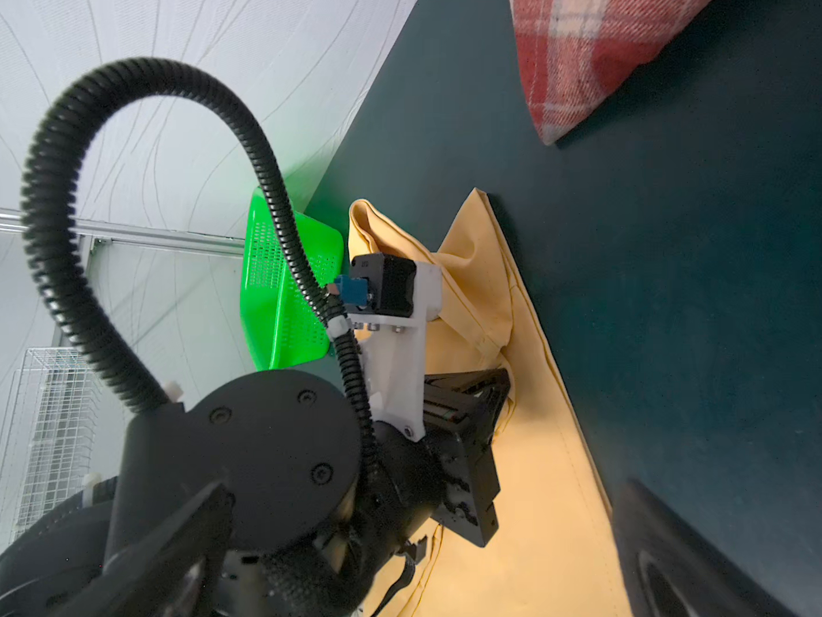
Along the camera's viewing axis, the cloth @ (536, 585) is 26.0 centimetres out.
To center on the cloth @ (536, 585), the arm must translate right.
